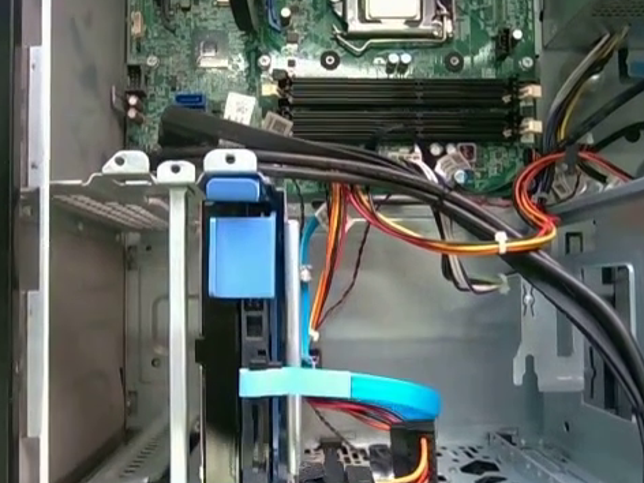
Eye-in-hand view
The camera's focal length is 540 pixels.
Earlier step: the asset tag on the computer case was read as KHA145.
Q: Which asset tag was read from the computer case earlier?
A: The asset tag was read as KHA145.
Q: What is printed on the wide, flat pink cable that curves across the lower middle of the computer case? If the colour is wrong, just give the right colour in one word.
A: Blue
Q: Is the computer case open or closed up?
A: Open, with the insides showing
Q: distance from camera to the spot @ (239, 349)? A rough figure will do.
A: 0.18 m
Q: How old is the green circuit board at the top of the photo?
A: The photo can't show how old the circuit board is.
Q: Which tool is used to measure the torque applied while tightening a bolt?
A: A torque wrench
Q: The spot at (41, 364) and the spot @ (141, 201): which one is nearer to the camera?
A: the spot at (41, 364)
